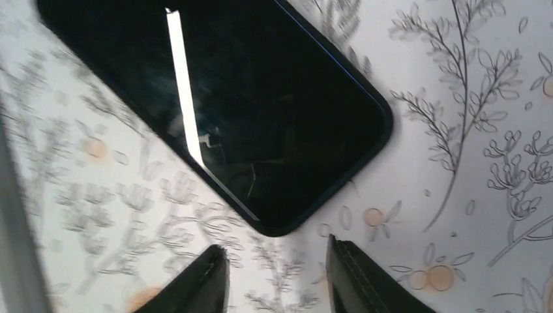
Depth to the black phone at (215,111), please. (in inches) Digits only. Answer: 4.7
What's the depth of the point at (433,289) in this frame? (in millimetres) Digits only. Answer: 129
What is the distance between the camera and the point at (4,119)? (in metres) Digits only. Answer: 0.138
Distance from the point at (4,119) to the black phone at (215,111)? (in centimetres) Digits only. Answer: 11.1
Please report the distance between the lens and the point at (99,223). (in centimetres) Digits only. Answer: 14.1
